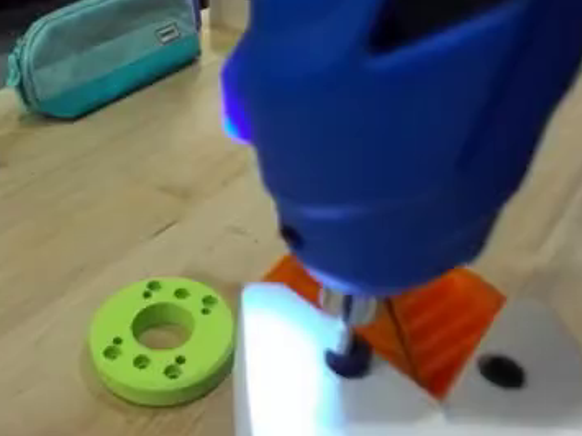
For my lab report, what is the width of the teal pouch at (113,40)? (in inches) That'd be about 4 inches.
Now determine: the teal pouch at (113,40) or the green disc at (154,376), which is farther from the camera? My answer is the teal pouch.
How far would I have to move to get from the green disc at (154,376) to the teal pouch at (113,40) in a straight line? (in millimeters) ~416 millimeters
